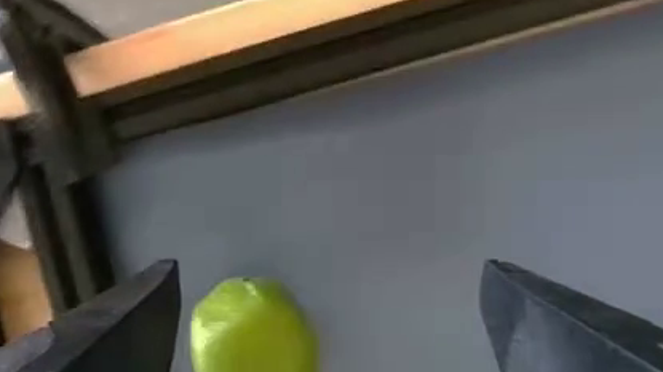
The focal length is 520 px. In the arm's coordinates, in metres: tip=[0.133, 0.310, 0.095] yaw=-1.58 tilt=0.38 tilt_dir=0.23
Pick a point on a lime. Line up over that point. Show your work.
Lime: at (254, 352)
Where the gripper would land: (335, 244)
Error right in the picture ≈ -0.027 m
Error up in the picture ≈ -0.032 m
Picture right, in the arm's axes = (cos(yaw), sin(yaw)) = (cos(-1.58), sin(-1.58)) = (-0.009, -1.000)
Picture up, in the arm's axes = (-sin(yaw), cos(yaw)) = (1.000, -0.009)
Move = error right * picture right + error up * picture up = -0.027 * (-0.009, -1.000) + (-0.032) * (1.000, -0.009) = (-0.032, 0.027) m
New position = tip + move = (0.133, 0.310) + (-0.032, 0.027) = (0.101, 0.337) m
Distance to move = sqrt((-0.032)^2 + 0.027^2) = 0.042 m
Already lined up (within 0.02 m)? 0.042 >= 0.02, so no
